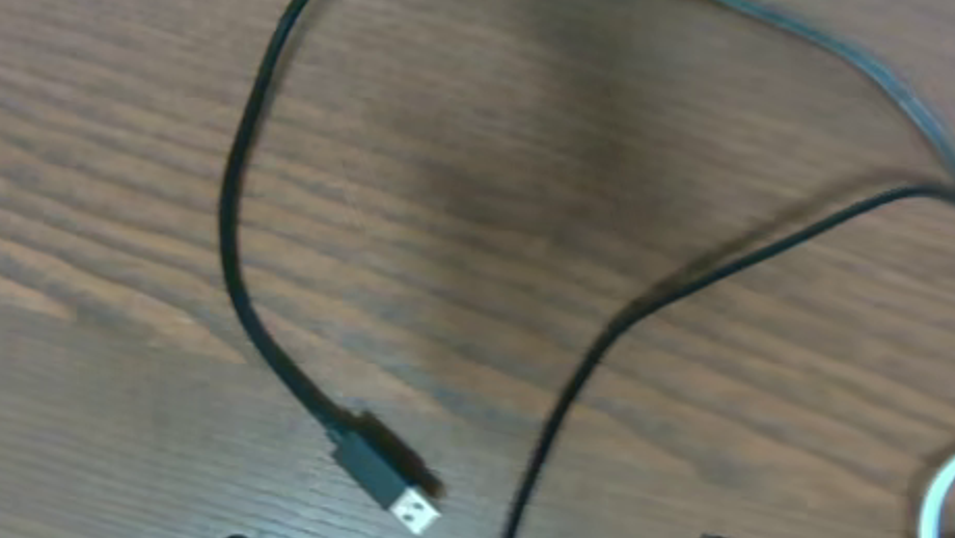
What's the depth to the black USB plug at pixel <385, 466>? 22.1cm
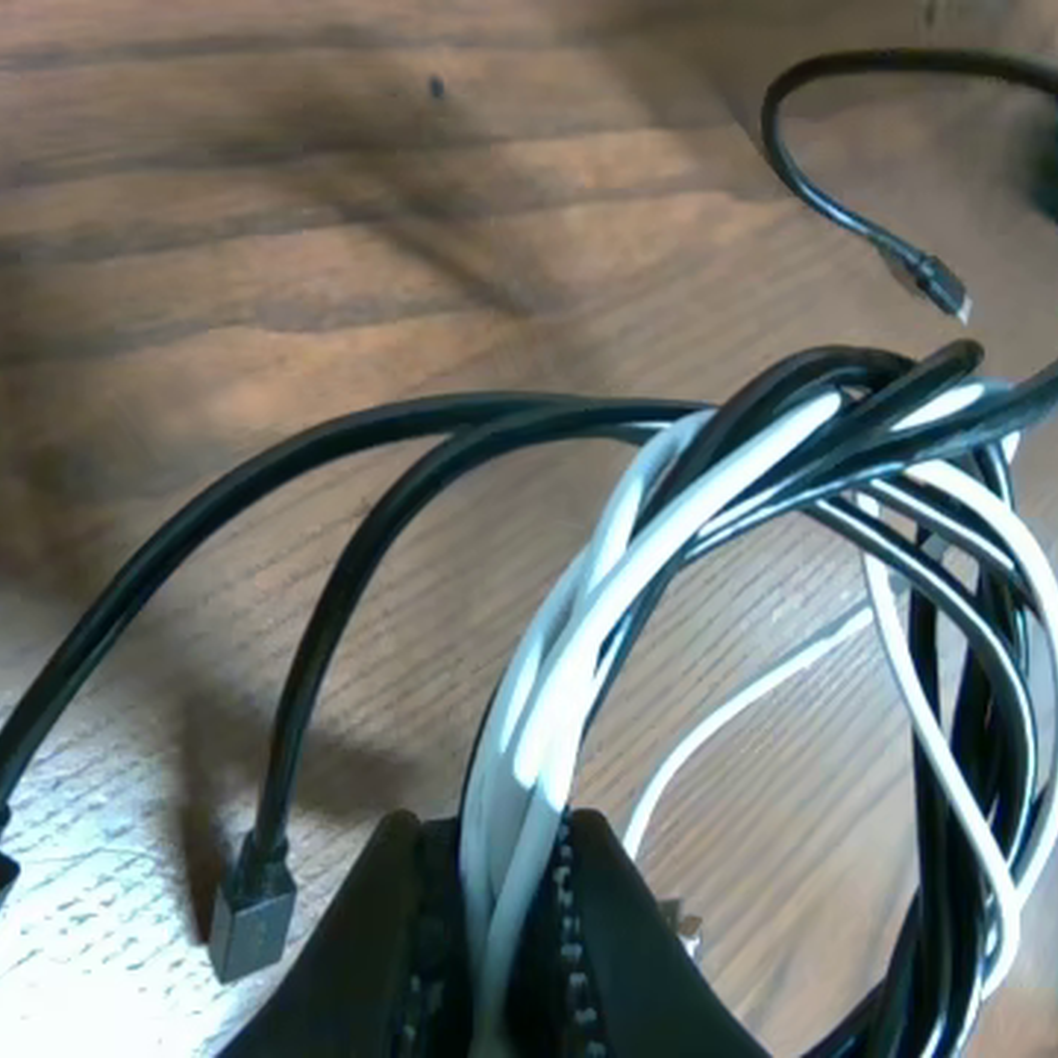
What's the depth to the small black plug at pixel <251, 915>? 14.8cm
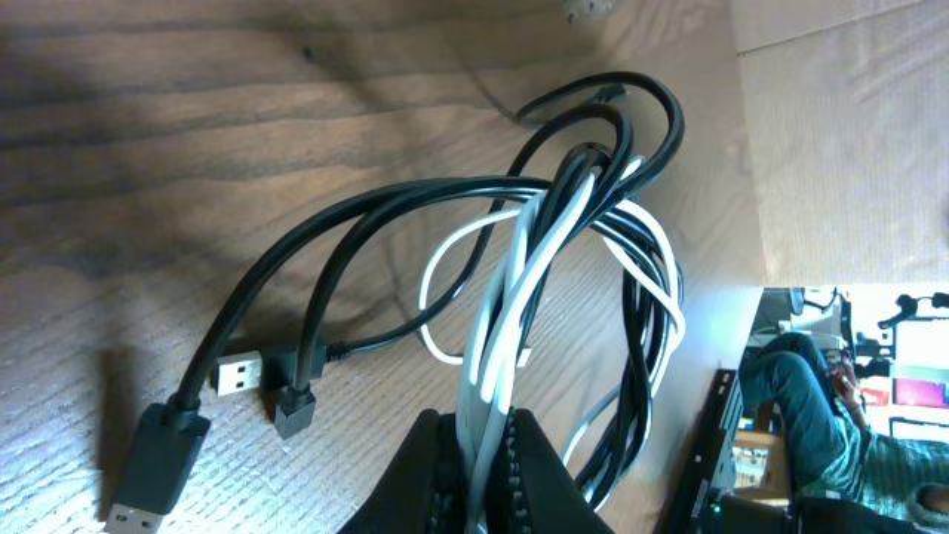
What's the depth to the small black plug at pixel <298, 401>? 15.7cm
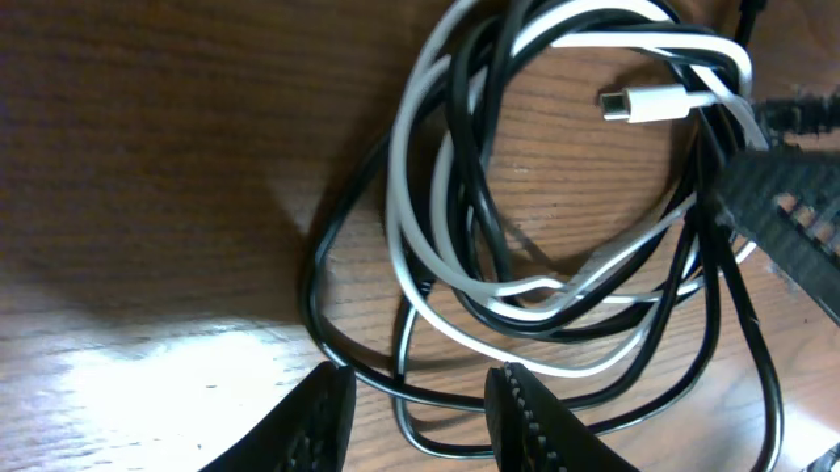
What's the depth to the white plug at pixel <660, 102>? 12.2cm
